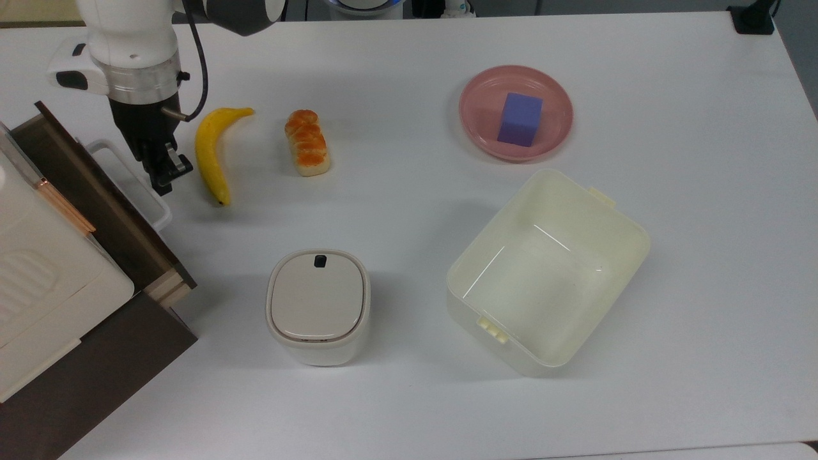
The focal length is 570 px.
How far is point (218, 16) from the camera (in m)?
0.598
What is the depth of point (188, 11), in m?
0.611
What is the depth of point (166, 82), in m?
0.608
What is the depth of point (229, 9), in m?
0.585
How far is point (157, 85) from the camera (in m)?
0.601
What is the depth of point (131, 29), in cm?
54.1
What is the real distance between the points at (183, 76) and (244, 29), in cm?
8.7
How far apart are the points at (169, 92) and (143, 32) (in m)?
0.082
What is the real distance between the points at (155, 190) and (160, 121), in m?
0.148
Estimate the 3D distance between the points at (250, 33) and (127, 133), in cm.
18.3
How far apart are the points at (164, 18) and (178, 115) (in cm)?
13.7
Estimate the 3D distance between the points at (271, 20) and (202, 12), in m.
0.072
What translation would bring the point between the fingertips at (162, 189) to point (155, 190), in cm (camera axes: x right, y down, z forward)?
-0.3, 0.2, -1.4
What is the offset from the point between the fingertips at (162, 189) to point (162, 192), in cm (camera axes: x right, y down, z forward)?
0.6, 0.5, -1.4
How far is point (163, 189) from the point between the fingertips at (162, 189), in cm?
2.1
